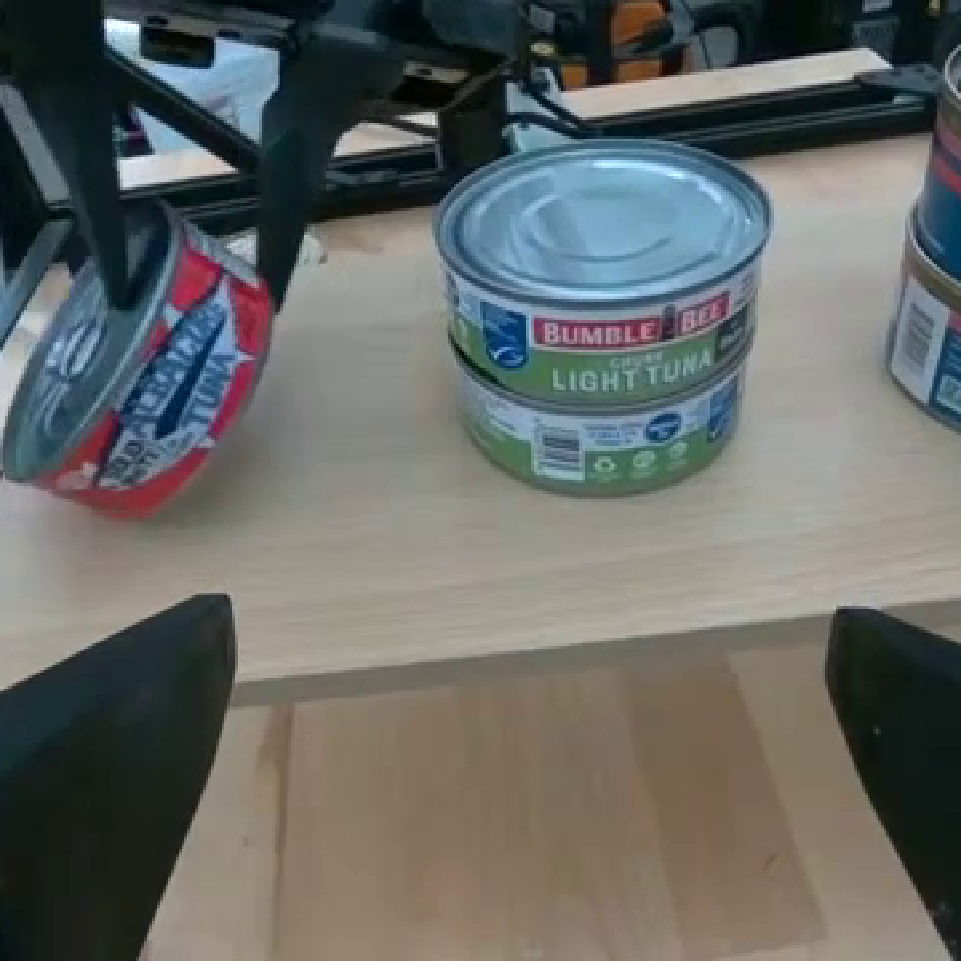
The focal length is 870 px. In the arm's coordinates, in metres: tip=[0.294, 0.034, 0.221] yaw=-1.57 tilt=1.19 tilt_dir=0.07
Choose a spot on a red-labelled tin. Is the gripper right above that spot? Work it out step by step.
Red-labelled tin: at (134, 361)
Going straight down, the gripper lands at: (590, 904)
Gap right in the image ~ -0.094 m
Gap up in the image ~ 0.108 m
Image right, in the arm's axes = (cos(yaw), sin(yaw)) = (cos(-1.57), sin(-1.57)) = (0.001, -1.000)
Image up, in the arm's axes = (-sin(yaw), cos(yaw)) = (1.000, 0.001)
Move = gap right * image right + gap up * image up = -0.094 * (0.001, -1.000) + 0.108 * (1.000, 0.001) = (0.108, 0.094) m
New position = tip + move = (0.294, 0.034) + (0.108, 0.094) = (0.402, 0.128) m
Length of the move = sqrt(0.108**2 + 0.094**2) = 0.143 m
Lined up (within 0.02 m)? 0.143 >= 0.02, so no
